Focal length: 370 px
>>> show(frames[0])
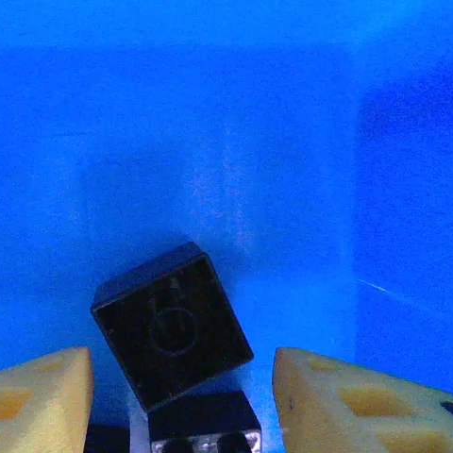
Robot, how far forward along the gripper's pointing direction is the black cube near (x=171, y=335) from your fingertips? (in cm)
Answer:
0.6 centimeters
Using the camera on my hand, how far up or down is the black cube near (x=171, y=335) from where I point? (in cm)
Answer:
0.5 centimeters up
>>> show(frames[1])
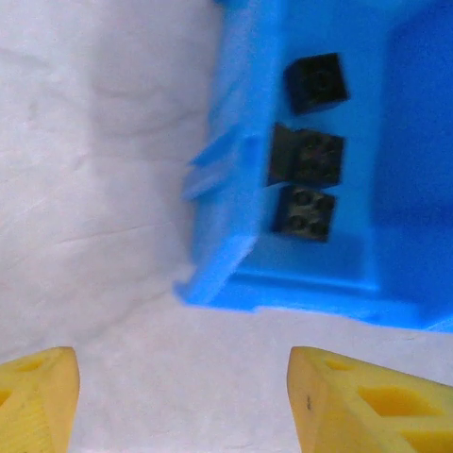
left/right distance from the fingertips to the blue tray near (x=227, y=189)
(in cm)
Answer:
1.8 centimeters right
